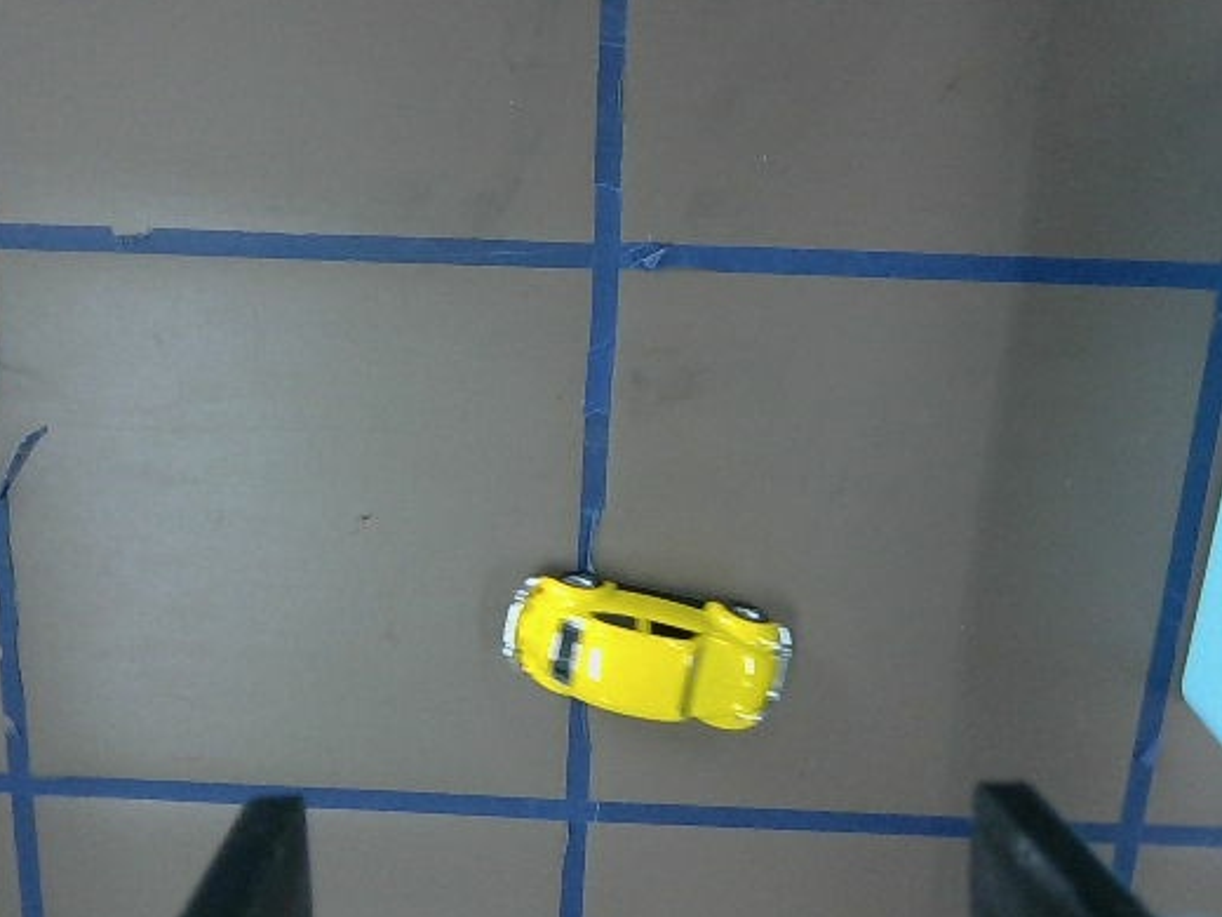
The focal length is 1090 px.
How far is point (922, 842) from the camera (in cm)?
47.3
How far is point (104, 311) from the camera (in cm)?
43.2
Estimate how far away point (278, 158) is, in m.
0.415
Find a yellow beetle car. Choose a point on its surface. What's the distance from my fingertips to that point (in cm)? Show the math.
Where the fingertips would meet: pixel (632, 812), depth ≈ 16.0 cm
Yellow beetle car: pixel (654, 654), depth ≈ 42.6 cm
Forward = object depth - fingertip depth = 42.6 - 16.0 = 26.6 cm
Right of the fingertips ≈ 2.8 cm
Down from the fingertips ≈ 3.4 cm
Total distance = sqrt(forward^2 + right^2 + down^2) = sqrt(26.6^2 + 2.8^2 + 3.4^2) = 27.0 cm
